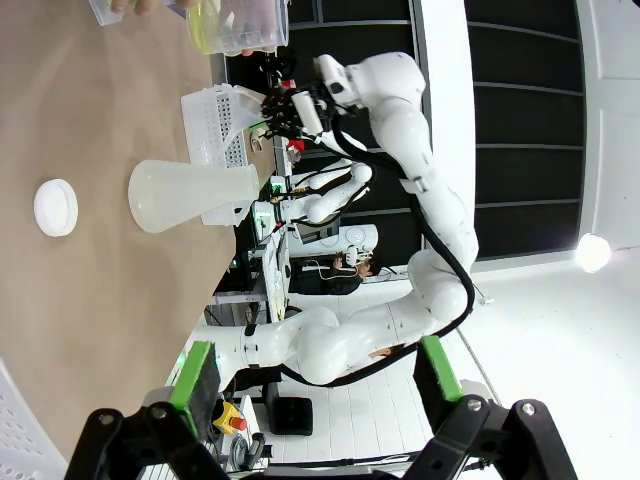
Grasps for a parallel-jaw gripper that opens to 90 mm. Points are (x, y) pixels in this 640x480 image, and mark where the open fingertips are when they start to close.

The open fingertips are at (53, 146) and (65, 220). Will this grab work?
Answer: No

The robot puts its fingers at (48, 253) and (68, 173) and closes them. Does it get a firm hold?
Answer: Yes

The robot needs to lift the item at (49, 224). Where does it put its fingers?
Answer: [[49, 170], [60, 246]]

